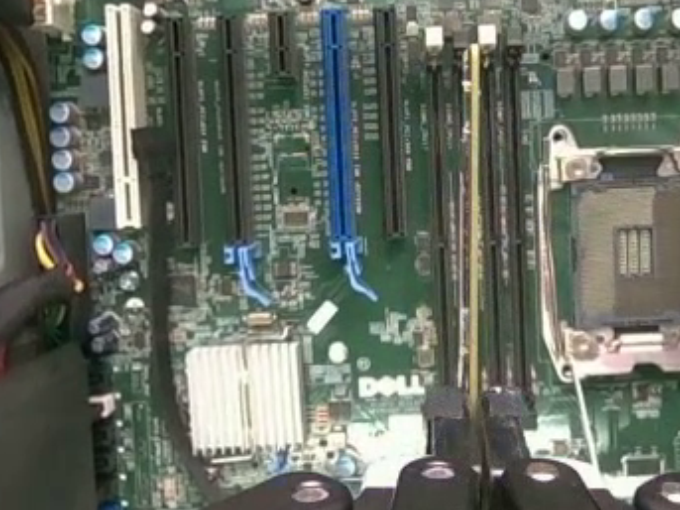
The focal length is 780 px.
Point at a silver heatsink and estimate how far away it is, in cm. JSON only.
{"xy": [242, 391], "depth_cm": 30.8}
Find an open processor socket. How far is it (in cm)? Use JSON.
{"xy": [639, 239], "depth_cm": 31.3}
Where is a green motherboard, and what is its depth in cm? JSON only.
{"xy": [393, 350], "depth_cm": 31.5}
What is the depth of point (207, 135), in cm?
31.1
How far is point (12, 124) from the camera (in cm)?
29.5
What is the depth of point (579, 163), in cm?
31.0
